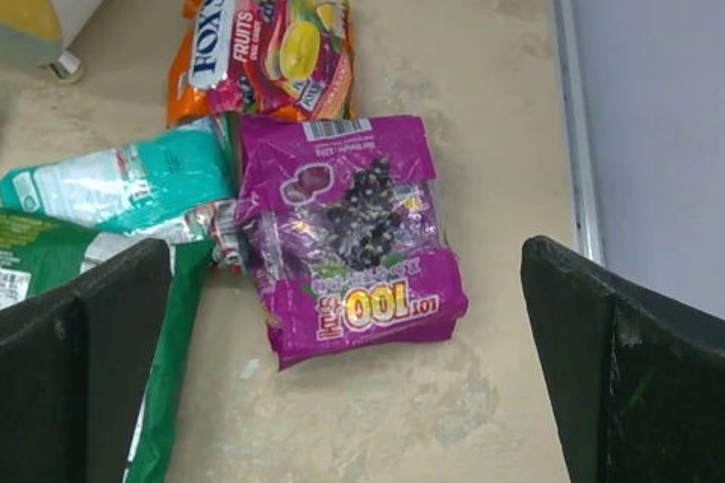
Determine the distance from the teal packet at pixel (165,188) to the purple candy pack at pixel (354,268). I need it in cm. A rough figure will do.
It's about 14 cm.
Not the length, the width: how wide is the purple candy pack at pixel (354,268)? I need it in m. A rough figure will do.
It's about 0.13 m across.
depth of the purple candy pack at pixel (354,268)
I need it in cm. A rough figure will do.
The depth is 40 cm.
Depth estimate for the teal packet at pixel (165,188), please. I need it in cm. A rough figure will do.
It's 42 cm away.
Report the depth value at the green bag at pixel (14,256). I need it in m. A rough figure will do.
That's 0.38 m.
